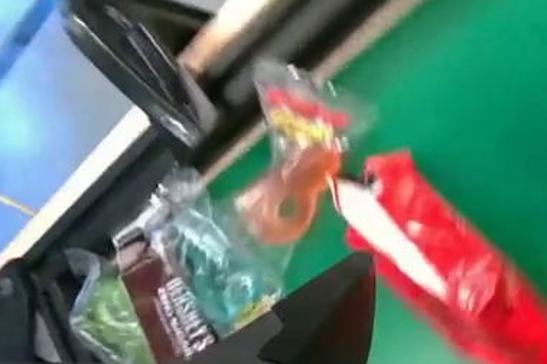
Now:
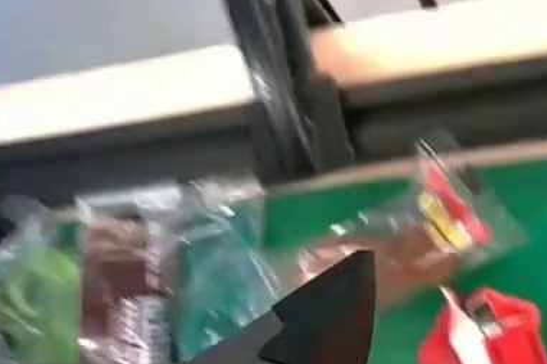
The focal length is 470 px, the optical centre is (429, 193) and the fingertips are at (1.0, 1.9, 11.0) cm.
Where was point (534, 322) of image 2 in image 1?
[410, 163]
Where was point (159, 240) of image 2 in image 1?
[159, 240]
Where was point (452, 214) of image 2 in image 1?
[308, 116]
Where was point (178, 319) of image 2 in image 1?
[192, 286]
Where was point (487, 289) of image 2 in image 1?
[370, 158]
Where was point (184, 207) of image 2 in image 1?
[160, 211]
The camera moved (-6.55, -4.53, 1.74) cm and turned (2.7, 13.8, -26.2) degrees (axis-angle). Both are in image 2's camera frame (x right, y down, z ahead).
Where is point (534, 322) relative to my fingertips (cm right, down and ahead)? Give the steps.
Match in image 1: (410, 163)
Lens distortion: small
Without the rotation = (410, 163) rotated by (-2.7, -13.8, 26.2) degrees = (308, 152)
Shift in x = 308 - 534 = -226 px
Pixels from centre = 308 - 429 = -121 px
Depth = (focal length · move right - pixels from centre · move ahead) / shift = (470 · (-6.55) - (-121) · 1.74) / (-226) = (-3078.5 - (-210.54)) / (-226) = -2867.96 / (-226) = 12.7 cm
Right of the camera = (x - centre x) · depth / focal length = (534 - 429) · 12.7 / 470 = 2.8 cm
Down from the camera = (y - centre y) · depth / focal length = (322 - 193) · 12.7 / 470 = 3.5 cm
Offset = (right, down, depth) - fingertips = (2.8, 3.5, 12.7) - (1.0, 1.9, 11.0) = (1.8, 1.6, 1.7) cm
Between the fingers? no
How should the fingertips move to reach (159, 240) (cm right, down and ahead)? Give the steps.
Match in image 1: (159, 240)
Lens distortion: small
Without the rotation = (159, 240) rotated by (-2.7, -13.8, 26.2) degrees = (-12, 95)
Shift in x = -12 - 159 = -171 px
Pixels from centre = -12 - 429 = -441 px
Depth = (focal length · move right - pixels from centre · move ahead) / shift = (470 · (-6.55) - (-441) · 1.74) / (-171) = (-3078.5 - (-767.34)) / (-171) = -2311.16 / (-171) = 13.5 cm
Right of the camera = (x - centre x) · depth / focal length = (159 - 429) · 13.5 / 470 = -7.8 cm
Down from the camera = (y - centre y) · depth / focal length = (240 - 193) · 13.5 / 470 = 1.4 cm
Offset = (right, down, depth) - fingertips = (-7.8, 1.4, 13.5) - (1.0, 1.9, 11.0) = (-8.8, -0.5, 2.5) cm
Between the fingers? no
